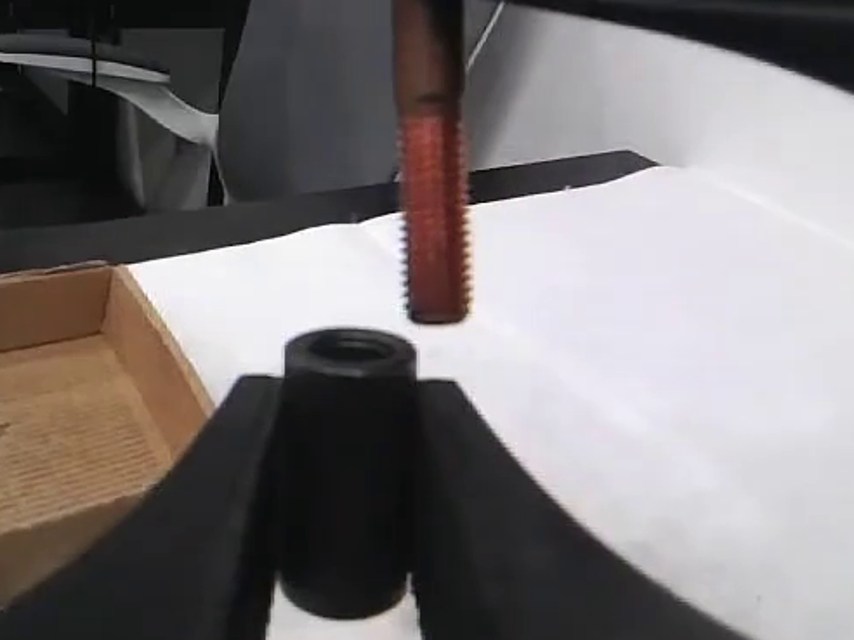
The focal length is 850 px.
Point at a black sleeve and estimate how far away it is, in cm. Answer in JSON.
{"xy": [346, 498], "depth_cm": 10.4}
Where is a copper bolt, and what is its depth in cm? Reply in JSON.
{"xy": [436, 240], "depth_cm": 10.0}
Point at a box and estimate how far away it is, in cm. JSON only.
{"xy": [155, 354], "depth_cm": 39.6}
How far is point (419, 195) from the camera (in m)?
0.102
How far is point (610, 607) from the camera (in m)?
0.067
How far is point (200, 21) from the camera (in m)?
1.362
